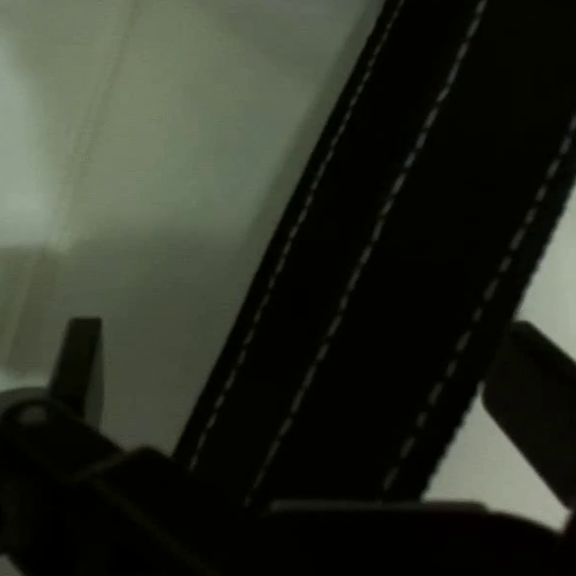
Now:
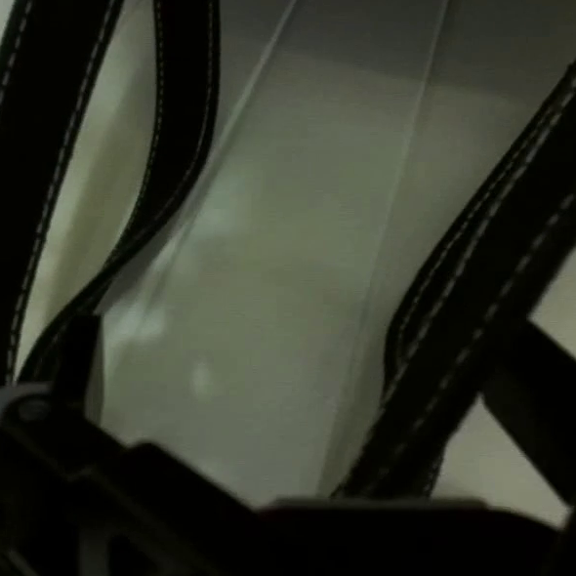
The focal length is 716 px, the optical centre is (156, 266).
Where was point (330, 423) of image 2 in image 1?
hidden
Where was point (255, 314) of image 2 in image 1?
[240, 81]
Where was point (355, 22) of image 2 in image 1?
out of view
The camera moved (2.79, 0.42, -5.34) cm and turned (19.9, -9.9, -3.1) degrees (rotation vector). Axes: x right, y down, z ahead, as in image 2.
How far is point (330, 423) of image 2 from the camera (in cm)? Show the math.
Same point in image 1: hidden, so can't triangulate
Estimated depth ≈ 24.8 cm
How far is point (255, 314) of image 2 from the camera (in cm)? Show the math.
Same point in image 1: (240, 81)
Lens distortion: small
Without the rotation = (240, 81) rotated by (-19.9, 9.9, 3.1) degrees = (370, 341)
Shift in x = 370 - 255 = 115 px
Pixels from centre = 370 - 156 = 214 px
Depth = (focal length × move right - pixels from centre × move ahead) / shift = (716 × 2.79 - 214 × (-5.34)) / 115 = (1997.64 - (-1142.76)) / 115 = 3140.4 / 115 = 27.3 cm
